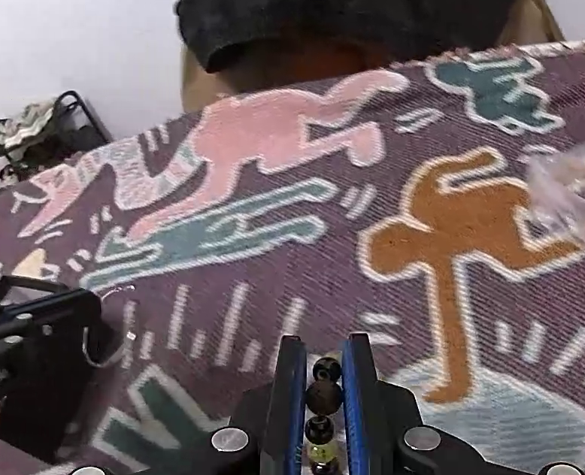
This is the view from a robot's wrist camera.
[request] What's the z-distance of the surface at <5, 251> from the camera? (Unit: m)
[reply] Around 0.480 meters.
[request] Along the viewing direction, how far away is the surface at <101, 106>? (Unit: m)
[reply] I'd say 1.857 meters.
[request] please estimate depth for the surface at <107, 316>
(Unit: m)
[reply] The camera is 0.342 meters from the surface at <107, 316>.
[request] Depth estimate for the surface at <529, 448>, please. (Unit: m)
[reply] 0.180 meters from the camera.
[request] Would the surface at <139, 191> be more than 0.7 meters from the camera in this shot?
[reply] no
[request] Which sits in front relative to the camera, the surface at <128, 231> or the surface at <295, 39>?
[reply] It's the surface at <128, 231>.
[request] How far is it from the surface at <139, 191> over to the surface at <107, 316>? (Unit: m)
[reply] Close to 0.155 meters.
